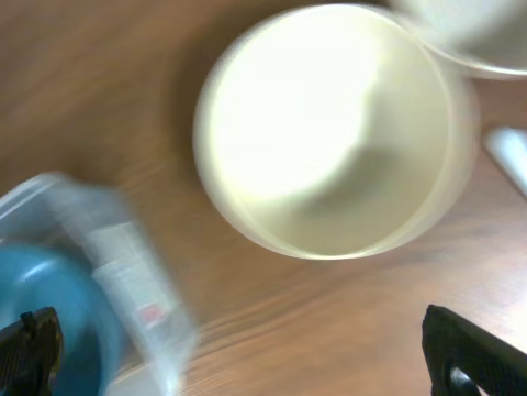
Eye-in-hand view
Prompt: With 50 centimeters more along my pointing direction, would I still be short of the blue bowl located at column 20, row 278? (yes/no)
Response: No

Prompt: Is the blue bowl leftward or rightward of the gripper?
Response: Confirmed: left.

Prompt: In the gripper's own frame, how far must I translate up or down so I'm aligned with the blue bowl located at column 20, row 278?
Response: Move the gripper 14.0 centimeters down.

